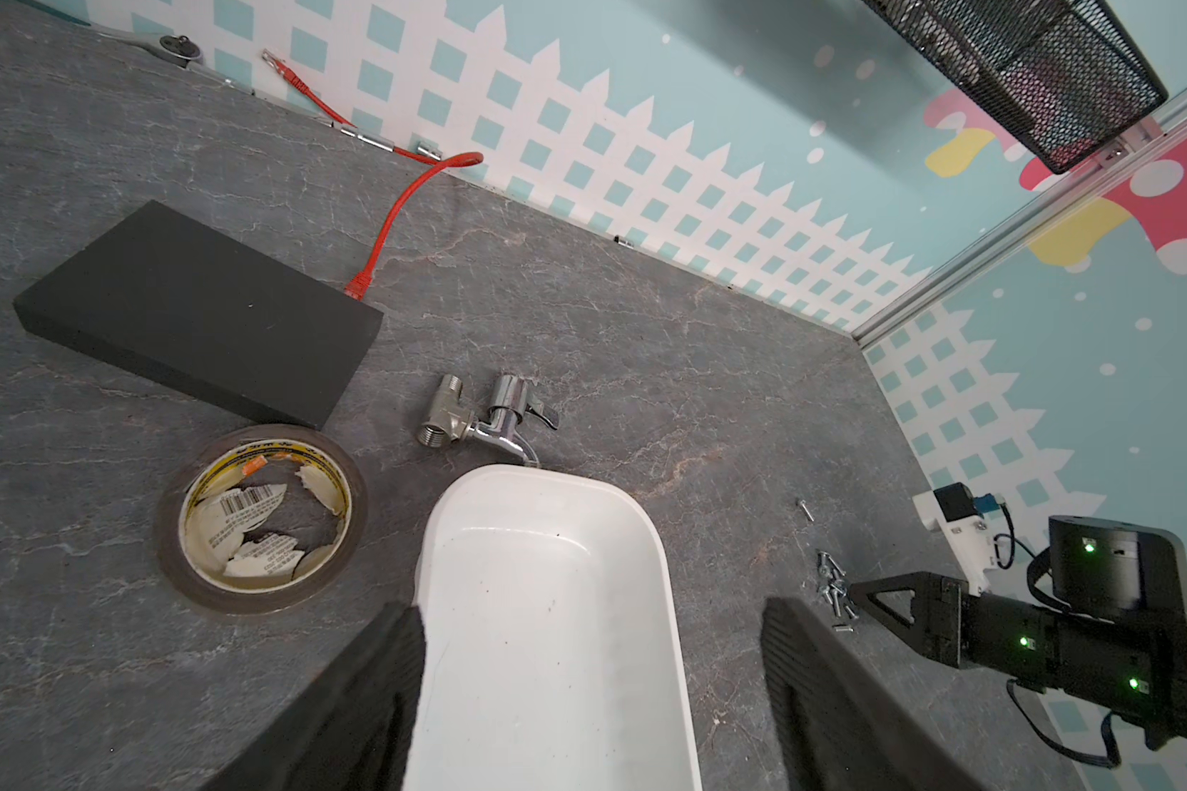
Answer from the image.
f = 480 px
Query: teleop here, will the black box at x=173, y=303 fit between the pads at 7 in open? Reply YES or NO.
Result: YES
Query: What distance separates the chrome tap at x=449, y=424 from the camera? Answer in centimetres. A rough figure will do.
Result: 34 cm
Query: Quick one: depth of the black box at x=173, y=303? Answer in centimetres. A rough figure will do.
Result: 29 cm
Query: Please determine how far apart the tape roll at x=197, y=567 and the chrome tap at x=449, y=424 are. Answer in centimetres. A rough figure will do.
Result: 15 cm
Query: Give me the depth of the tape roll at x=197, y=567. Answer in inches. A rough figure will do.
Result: 9 in
